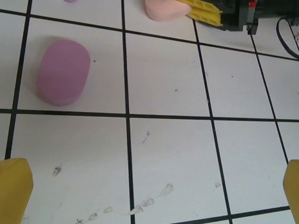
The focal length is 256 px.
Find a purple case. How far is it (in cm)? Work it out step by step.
Position in the image: (64, 73)
Endpoints: (55, 105), (71, 40)
Span in pixels = sqrt((71 - 55)**2 + (105 - 40)**2) = 67 px
Physical span ~ 6.1 cm
Depth = focal length * physical span / span in pixels = 256 * 6.1 / 67 = 23.3 cm
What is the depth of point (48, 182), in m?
0.20
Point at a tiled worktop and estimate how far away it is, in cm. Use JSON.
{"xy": [233, 116], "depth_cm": 30.2}
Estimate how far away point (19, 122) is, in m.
0.21
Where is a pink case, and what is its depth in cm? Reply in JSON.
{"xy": [161, 4], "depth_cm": 30.4}
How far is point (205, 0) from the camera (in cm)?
26.8
